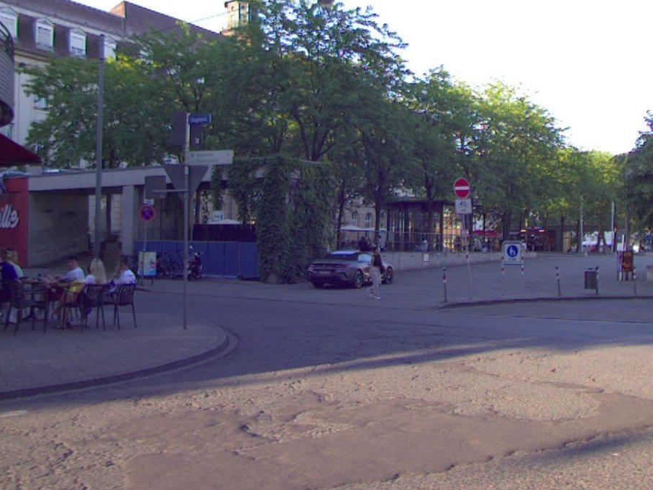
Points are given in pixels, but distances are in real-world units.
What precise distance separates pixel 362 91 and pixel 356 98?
0.49 m

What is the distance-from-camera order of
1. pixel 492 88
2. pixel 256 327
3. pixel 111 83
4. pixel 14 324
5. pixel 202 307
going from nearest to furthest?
pixel 14 324 < pixel 256 327 < pixel 202 307 < pixel 111 83 < pixel 492 88

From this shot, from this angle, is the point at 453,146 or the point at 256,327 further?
the point at 453,146

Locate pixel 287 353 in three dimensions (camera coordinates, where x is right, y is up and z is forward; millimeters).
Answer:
(-542, -1443, 9923)

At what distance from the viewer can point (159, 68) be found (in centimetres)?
4465

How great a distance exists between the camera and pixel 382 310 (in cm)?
1595

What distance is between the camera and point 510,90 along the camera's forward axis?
186 feet

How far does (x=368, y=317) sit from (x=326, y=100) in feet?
85.7

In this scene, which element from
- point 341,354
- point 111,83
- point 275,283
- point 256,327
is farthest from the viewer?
point 111,83

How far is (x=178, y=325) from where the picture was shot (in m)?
12.6

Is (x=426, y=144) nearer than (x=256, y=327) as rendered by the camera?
No

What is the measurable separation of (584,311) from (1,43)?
13.8m

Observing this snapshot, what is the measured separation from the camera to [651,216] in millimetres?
30610

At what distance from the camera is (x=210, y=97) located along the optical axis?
4176cm

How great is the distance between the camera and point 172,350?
9.94 metres

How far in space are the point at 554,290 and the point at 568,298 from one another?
7.91ft

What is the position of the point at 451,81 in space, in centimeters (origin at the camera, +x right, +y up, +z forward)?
(866, 1094, 4947)

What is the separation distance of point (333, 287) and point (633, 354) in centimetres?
1552

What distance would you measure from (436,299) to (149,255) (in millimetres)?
12594

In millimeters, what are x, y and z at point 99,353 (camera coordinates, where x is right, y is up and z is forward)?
(-3031, -1385, 9571)

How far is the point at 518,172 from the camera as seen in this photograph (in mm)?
53129

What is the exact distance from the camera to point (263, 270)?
96.6 ft

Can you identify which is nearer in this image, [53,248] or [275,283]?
[275,283]
